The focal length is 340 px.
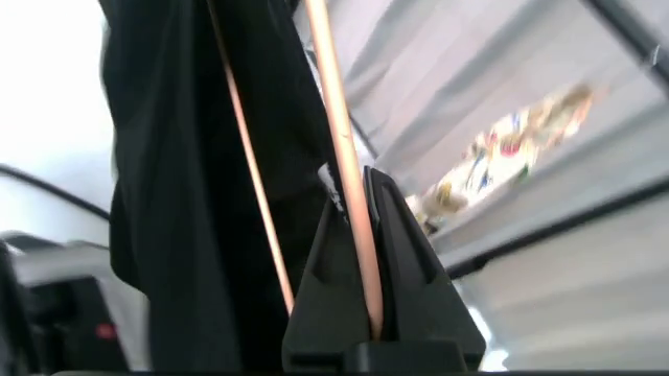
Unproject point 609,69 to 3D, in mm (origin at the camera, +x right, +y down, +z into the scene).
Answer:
(761, -330, 918)

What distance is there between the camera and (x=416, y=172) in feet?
5.21

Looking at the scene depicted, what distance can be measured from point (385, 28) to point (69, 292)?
139.8cm

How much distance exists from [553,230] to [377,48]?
1.21 metres

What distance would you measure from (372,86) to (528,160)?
1.24m

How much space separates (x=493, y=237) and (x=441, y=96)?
59.1cm

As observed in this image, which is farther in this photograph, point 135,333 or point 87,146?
point 87,146

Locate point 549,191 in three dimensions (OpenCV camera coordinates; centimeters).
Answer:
(72.8, 0.8, 113.0)

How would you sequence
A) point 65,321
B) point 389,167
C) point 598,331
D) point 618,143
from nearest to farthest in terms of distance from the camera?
point 65,321 < point 618,143 < point 598,331 < point 389,167

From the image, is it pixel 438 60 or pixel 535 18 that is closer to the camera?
pixel 535 18

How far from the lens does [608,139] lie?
0.97 meters

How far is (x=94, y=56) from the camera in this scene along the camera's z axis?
4.197ft

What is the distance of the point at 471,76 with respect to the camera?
1245 mm

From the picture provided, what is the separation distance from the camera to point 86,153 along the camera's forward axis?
111.2cm

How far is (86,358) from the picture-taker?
692 millimetres

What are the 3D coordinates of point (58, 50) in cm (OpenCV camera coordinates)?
(-101.2, -51.1, 122.6)

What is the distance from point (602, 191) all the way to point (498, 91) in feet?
1.51

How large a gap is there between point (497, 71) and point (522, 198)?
0.46m

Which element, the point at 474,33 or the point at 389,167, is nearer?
the point at 474,33

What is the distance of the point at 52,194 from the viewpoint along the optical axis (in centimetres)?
100.9

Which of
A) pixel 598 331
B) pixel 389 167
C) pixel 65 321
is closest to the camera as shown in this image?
pixel 65 321

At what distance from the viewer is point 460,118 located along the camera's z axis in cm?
135.2

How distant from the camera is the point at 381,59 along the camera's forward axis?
1535 millimetres
